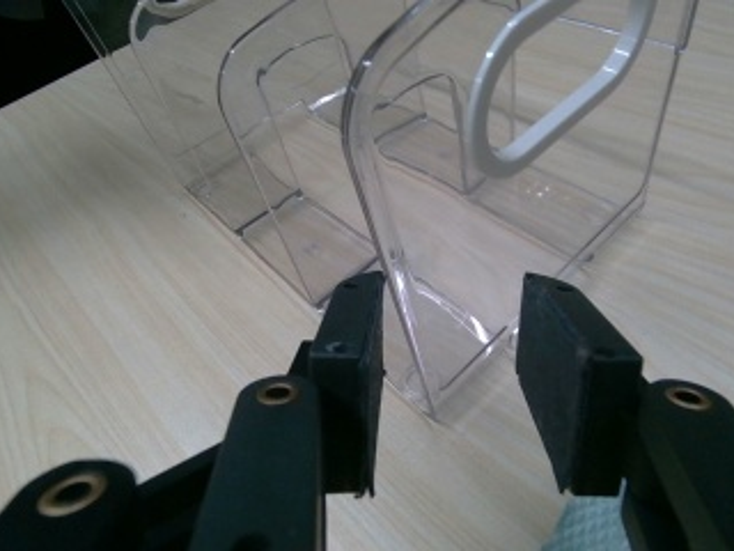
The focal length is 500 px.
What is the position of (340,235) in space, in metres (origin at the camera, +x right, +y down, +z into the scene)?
(-0.014, -0.022, 0.276)

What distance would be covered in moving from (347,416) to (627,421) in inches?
1.60

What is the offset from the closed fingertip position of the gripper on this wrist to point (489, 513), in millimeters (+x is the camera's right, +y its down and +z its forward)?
(25, 75, 56)

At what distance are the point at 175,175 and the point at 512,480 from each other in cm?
29.5

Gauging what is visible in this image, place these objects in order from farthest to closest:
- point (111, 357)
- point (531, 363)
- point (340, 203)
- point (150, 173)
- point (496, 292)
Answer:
point (150, 173) > point (340, 203) > point (111, 357) > point (496, 292) > point (531, 363)

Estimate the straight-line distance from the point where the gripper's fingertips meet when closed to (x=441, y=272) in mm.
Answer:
132

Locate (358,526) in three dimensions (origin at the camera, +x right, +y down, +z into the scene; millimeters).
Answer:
(-3, 89, 176)

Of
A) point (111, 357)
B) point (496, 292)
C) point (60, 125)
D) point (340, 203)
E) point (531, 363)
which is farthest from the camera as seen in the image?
point (60, 125)

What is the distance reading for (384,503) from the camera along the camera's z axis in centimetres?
17.9

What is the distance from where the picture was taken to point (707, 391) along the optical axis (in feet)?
0.212

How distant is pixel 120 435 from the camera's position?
226 mm

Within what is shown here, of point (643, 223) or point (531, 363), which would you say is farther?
point (643, 223)

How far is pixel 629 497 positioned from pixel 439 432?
12.7 cm

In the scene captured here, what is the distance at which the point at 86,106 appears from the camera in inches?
18.30

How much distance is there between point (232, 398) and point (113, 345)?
0.081m

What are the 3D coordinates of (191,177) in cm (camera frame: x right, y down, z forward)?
(-11.8, -6.6, 34.7)

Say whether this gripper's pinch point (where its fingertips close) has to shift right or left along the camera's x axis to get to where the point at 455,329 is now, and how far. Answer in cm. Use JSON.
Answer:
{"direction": "right", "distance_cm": 2.2}

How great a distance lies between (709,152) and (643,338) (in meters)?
0.128

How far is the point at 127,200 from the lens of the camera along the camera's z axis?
0.347 m

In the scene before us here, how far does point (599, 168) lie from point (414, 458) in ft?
0.602

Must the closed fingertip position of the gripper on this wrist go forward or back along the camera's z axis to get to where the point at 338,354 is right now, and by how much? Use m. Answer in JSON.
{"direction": "back", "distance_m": 0.040}

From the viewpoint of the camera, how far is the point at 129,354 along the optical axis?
256 millimetres

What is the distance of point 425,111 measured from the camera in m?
0.336

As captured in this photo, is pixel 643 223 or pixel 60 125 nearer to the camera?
pixel 643 223

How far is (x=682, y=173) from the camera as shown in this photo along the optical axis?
0.246 meters

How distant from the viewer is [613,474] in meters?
0.072

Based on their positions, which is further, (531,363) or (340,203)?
(340,203)
